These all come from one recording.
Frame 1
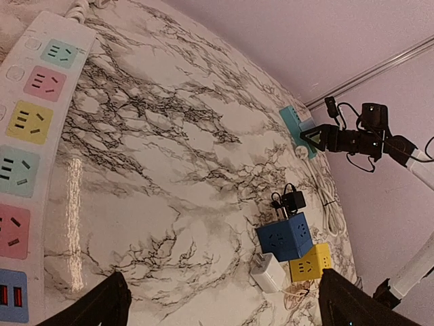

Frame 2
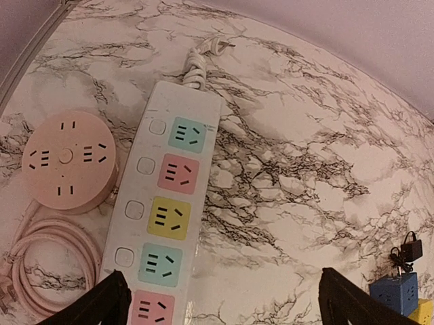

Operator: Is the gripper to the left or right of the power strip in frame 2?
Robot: right
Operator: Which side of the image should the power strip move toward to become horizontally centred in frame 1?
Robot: right
